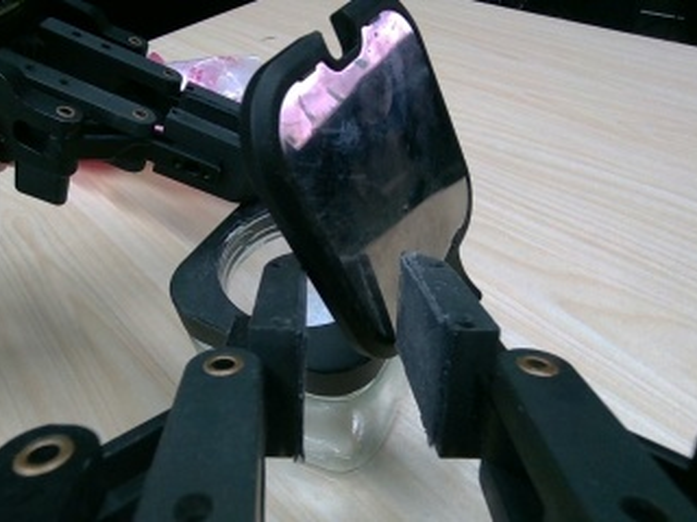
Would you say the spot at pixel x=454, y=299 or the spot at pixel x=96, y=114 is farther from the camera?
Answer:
the spot at pixel x=96, y=114
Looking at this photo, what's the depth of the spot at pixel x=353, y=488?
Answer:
18.3 cm
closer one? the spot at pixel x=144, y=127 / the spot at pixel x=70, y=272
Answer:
the spot at pixel x=144, y=127
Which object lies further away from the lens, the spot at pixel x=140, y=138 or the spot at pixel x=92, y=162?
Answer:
the spot at pixel x=92, y=162
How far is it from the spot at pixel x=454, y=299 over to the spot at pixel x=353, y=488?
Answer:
13.1 cm
